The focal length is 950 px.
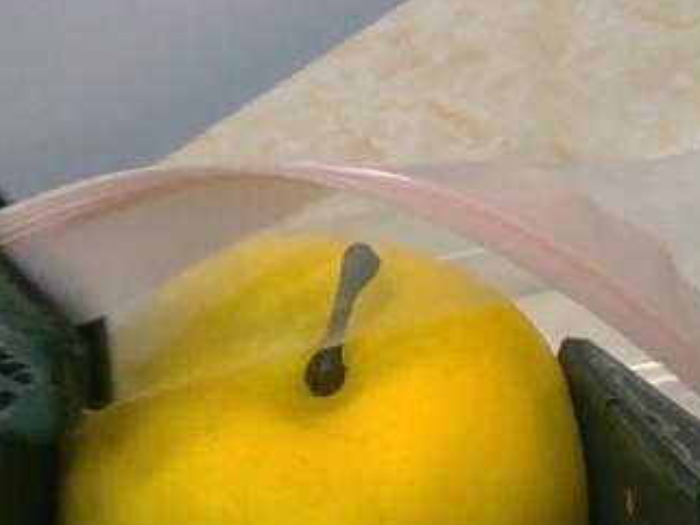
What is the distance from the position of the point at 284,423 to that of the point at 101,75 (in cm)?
63.1

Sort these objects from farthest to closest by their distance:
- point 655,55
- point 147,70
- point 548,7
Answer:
point 147,70 → point 548,7 → point 655,55

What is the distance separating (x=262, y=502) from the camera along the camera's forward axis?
100 mm

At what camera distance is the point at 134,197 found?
0.335ft

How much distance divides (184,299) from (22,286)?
0.064ft

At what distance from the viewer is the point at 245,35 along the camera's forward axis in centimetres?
73.3

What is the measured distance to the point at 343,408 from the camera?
108mm

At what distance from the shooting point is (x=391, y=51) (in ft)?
2.209

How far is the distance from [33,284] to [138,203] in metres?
0.014

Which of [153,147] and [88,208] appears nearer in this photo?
[88,208]

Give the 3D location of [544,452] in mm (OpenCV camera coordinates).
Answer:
(23, 22, 112)

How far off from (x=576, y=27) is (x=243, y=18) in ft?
0.854

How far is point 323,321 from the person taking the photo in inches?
4.49

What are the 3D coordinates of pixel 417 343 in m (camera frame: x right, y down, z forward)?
(0.008, 0.010, 0.115)

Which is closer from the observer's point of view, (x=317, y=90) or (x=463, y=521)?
(x=463, y=521)

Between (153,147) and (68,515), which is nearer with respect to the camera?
(68,515)

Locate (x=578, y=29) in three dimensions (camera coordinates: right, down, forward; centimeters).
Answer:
(15.0, -15.3, 61.2)

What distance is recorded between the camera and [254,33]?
73.7 cm

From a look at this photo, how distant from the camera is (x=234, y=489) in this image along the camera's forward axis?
101mm

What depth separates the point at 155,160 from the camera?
74.4 cm

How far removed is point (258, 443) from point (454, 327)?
0.029m

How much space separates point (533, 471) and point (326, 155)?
1.672ft

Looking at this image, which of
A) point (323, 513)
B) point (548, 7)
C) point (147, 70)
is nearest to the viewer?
point (323, 513)
